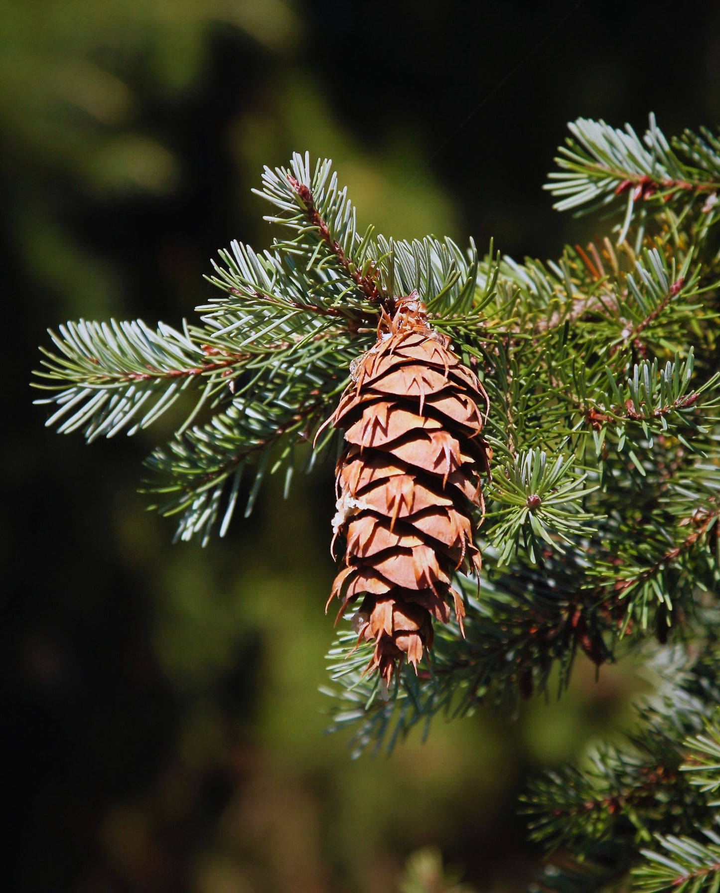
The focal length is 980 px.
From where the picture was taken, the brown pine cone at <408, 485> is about 182 mm away.
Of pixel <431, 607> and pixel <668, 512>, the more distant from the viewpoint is pixel <668, 512>.
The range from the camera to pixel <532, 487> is 183 mm.
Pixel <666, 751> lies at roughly 254 mm from the camera.
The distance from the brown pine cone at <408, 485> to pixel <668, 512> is 72 mm.
